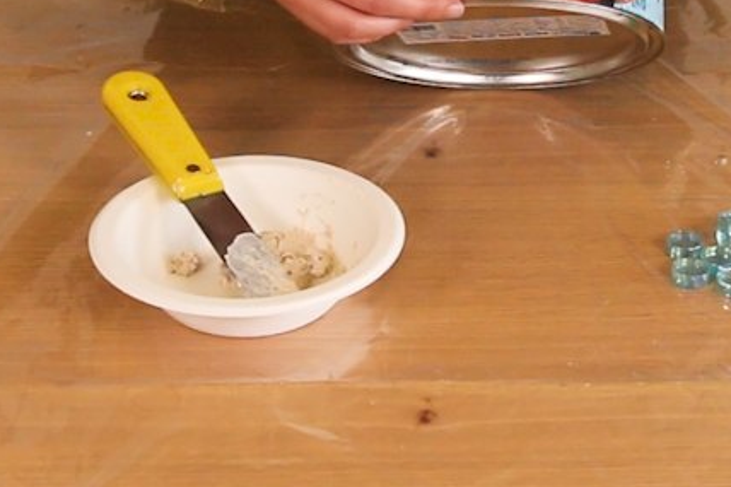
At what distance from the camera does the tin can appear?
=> Around 1.51m
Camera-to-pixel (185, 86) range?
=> Around 1.51m
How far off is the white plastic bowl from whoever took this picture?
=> Around 1.34m
